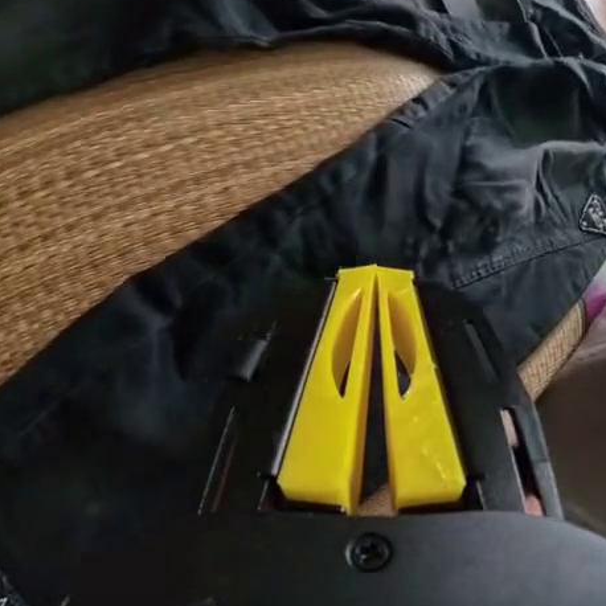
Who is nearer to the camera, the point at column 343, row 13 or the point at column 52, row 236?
the point at column 52, row 236
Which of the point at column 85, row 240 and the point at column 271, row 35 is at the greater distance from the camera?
the point at column 271, row 35
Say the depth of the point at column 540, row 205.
about 35.0 centimeters
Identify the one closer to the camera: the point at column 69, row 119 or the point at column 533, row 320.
the point at column 69, row 119
